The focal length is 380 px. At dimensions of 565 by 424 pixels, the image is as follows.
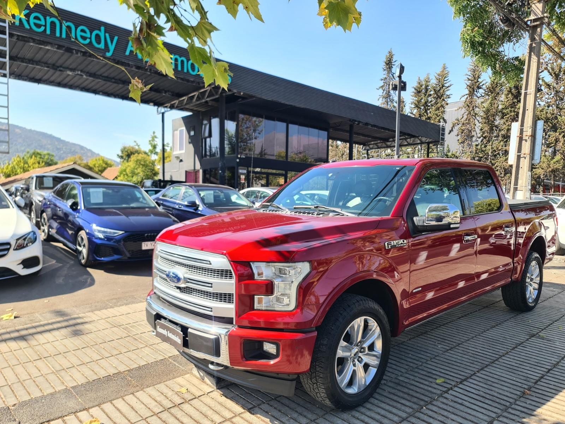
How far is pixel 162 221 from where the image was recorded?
7.47 meters

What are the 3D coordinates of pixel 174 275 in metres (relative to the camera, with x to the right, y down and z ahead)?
(-0.82, 0.48, 2.88)

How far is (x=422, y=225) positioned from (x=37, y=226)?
10.6 m

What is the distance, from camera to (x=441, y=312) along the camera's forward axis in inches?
147

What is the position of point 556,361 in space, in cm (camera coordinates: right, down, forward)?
(275, 150, 381)

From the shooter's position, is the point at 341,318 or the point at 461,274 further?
the point at 461,274

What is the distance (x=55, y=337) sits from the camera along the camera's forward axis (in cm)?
406

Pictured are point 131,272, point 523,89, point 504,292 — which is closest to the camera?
point 504,292

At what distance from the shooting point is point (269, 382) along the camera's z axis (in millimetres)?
2445

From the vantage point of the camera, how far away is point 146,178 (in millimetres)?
41469

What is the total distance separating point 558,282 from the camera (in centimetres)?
727

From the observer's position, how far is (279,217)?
3.28m

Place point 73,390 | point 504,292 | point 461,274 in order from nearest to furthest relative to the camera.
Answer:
point 73,390 < point 461,274 < point 504,292

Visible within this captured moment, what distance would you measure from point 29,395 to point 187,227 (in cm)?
177

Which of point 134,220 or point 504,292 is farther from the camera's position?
point 134,220

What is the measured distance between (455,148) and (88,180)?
5836cm

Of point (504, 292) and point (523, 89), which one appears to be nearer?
point (504, 292)

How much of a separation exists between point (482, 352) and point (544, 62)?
46.2 meters

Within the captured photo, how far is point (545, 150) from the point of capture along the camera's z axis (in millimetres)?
44219

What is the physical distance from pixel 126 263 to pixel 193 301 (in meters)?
5.74

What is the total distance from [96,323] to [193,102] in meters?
21.1

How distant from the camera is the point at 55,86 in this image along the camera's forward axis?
21234 mm

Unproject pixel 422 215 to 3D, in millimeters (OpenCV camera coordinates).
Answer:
(1278, 34, 3453)
